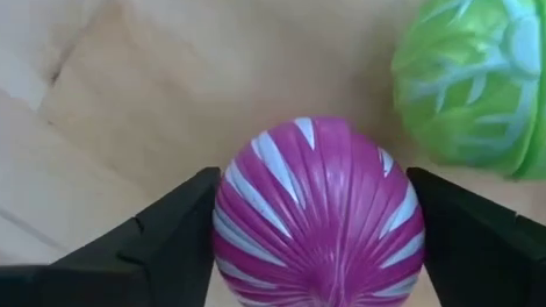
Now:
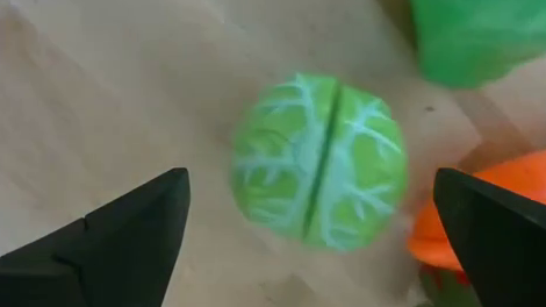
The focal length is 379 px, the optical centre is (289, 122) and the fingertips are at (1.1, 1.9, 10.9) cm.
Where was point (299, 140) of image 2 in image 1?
[505, 34]
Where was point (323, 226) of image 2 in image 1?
out of view
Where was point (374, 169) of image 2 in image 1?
out of view
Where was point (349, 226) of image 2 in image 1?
out of view
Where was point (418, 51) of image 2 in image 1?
out of view
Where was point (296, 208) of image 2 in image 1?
[520, 120]
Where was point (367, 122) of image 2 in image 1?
out of view
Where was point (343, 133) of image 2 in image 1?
out of view
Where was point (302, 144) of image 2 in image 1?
[512, 38]
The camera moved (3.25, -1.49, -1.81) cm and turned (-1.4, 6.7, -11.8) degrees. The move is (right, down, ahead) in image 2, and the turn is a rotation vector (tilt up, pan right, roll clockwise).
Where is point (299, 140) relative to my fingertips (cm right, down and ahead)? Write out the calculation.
In image 1: (505, 34)
Lens distortion: small
Corrected for the turn = (505, 34) rotated by (1.4, -6.7, 11.8) degrees = (464, 69)
Shift in x = 464 - 299 = 165 px
Pixels from centre = 464 - 289 = 175 px
Depth = (focal length · move right - pixels from centre · move ahead) / shift = (379 · 3.25 - 175 · (-1.81)) / 165 = (1231.75 - (-316.75)) / 165 = 1548.5 / 165 = 9.4 cm
Right of the camera = (x - centre x) · depth / focal length = (299 - 289) · 9.4 / 379 = 0.2 cm
Down from the camera = (y - centre y) · depth / focal length = (140 - 122) · 9.4 / 379 = 0.4 cm
From the fingertips = (right, down, depth) - fingertips = (0.2, 0.4, 9.4) - (1.1, 1.9, 10.9) = (-0.9, -1.5, -1.5) cm
Would closing now pinch that exact spot? no
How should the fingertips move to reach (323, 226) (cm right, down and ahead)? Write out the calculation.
In image 1: out of view, so can't triangulate
Depth ≈ 9.8 cm
Right of the camera = (x - centre x) · depth / focal length = (323 - 289) · 9.8 / 379 = 0.9 cm
Down from the camera = (y - centre y) · depth / focal length = (226 - 122) · 9.8 / 379 = 2.7 cm
From the fingertips = (right, down, depth) - fingertips = (0.9, 2.7, 9.8) - (1.1, 1.9, 10.9) = (-0.2, 0.8, -1.1) cm
Would closing now pinch that exact spot? yes
